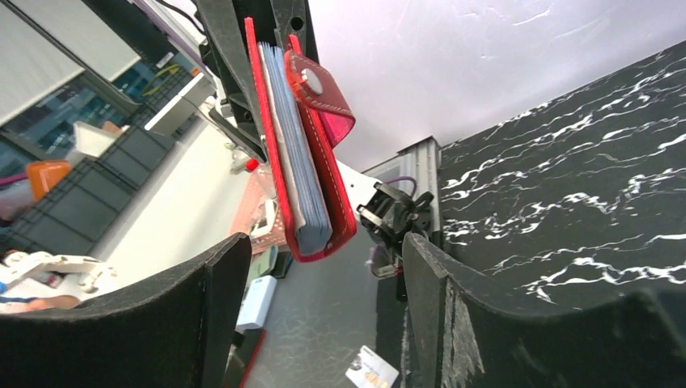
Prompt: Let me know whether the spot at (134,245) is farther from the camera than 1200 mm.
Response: yep

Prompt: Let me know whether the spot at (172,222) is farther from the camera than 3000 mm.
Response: nope

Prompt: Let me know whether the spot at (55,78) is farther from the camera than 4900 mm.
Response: nope

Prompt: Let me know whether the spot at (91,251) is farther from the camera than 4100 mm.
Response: nope

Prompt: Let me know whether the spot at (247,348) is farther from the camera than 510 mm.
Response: yep

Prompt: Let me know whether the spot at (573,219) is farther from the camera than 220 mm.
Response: yep

